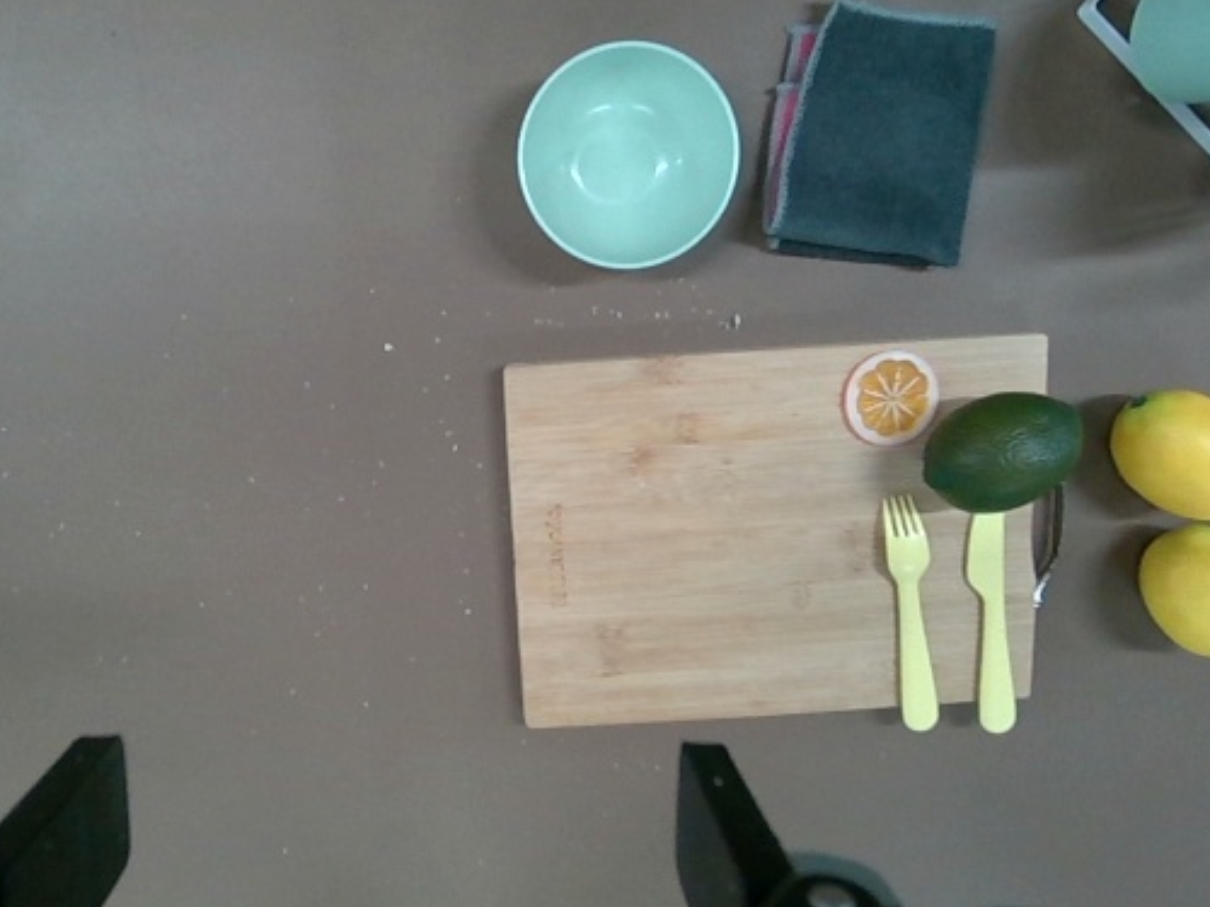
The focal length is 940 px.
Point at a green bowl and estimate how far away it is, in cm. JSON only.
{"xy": [630, 141], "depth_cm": 54.2}
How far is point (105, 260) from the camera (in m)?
0.575
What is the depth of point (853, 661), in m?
0.597
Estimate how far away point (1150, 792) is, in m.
0.623
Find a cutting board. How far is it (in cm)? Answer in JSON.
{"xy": [700, 564], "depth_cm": 58.6}
